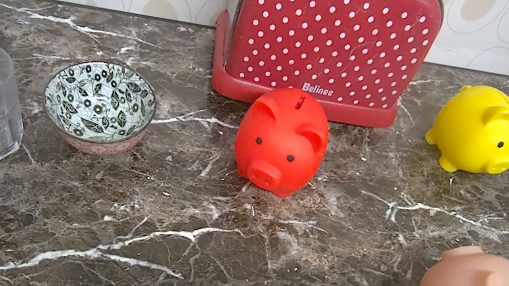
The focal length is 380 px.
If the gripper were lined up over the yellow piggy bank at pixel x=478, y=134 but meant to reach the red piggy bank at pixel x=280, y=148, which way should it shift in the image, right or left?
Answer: left
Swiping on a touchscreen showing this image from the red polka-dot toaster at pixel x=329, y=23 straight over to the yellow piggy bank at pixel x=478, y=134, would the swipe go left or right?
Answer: right
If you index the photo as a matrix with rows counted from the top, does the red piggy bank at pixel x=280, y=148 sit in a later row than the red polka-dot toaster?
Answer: yes
